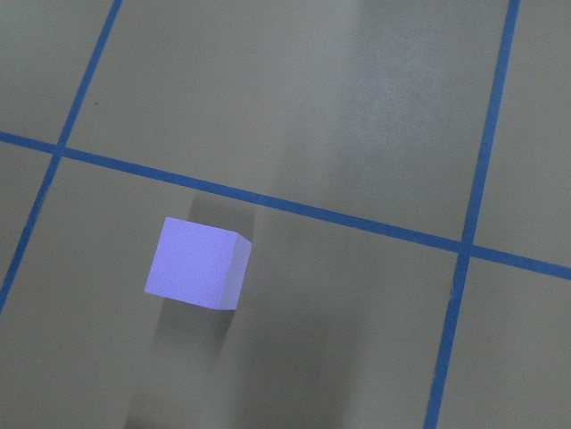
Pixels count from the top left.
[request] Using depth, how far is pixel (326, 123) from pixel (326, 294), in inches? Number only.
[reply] 6.3
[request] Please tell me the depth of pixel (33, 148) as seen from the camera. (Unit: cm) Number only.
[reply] 42.3
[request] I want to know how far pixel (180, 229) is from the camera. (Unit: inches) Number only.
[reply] 12.8
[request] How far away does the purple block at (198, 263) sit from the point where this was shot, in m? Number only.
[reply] 0.318
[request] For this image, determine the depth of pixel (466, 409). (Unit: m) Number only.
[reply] 0.332
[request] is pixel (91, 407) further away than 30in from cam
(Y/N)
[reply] N
